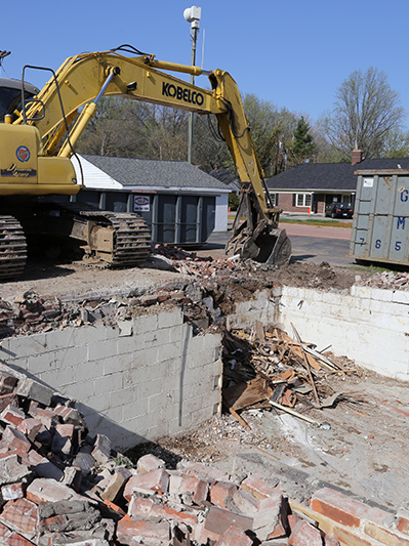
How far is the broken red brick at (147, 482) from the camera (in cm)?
390.8
